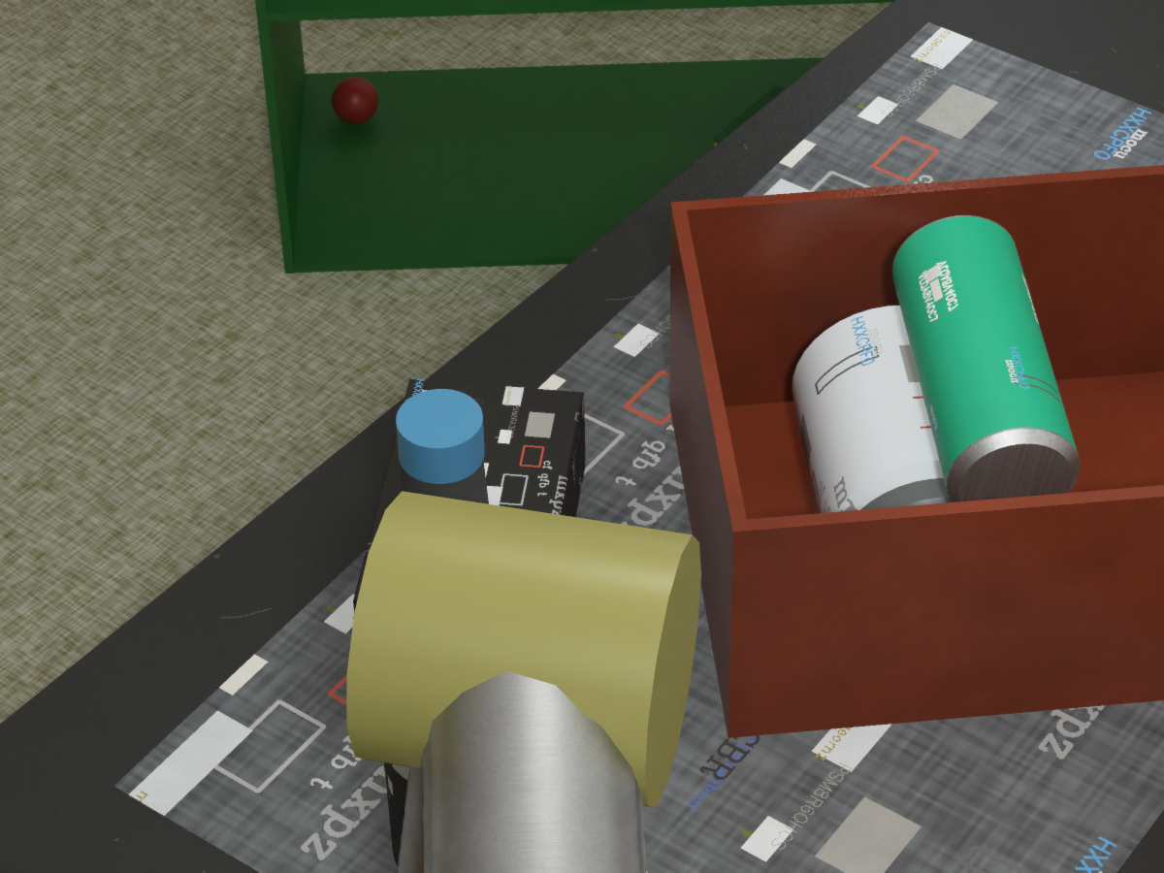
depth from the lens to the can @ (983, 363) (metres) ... 1.2
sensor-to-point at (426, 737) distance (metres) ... 0.9
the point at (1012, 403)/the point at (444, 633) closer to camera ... point at (444, 633)
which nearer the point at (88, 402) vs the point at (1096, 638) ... point at (1096, 638)
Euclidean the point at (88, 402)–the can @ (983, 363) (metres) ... 1.5
